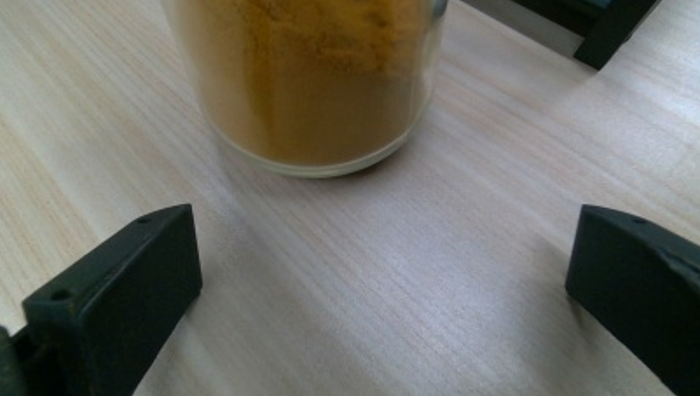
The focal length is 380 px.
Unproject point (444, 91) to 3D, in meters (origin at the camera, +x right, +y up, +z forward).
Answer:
(0.042, 0.048, 0.169)

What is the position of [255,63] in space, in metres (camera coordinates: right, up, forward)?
(-0.025, 0.036, 0.101)

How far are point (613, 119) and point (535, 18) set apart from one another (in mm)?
67

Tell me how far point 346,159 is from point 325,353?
6.5 cm

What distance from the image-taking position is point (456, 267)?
0.436 ft

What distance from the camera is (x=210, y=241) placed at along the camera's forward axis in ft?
0.447

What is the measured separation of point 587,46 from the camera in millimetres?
173

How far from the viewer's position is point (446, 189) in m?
0.147

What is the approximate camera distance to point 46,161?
151 millimetres

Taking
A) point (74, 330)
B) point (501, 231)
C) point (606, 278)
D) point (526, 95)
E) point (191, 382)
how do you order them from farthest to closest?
point (526, 95), point (501, 231), point (191, 382), point (606, 278), point (74, 330)

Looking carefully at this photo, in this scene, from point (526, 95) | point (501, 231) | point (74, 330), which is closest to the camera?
point (74, 330)

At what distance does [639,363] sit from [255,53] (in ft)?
0.459

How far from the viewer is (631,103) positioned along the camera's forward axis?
16.7 cm

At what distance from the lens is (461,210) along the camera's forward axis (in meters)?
0.143

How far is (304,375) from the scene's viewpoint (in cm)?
11.7

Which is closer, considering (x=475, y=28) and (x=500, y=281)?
(x=500, y=281)

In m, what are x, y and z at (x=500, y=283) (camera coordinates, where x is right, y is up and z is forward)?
(0.052, -0.029, 0.131)

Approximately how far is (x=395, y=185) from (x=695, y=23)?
7.23 inches

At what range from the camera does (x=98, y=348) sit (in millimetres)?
61

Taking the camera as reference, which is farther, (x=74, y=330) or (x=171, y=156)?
(x=171, y=156)

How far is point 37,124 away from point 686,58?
0.296m
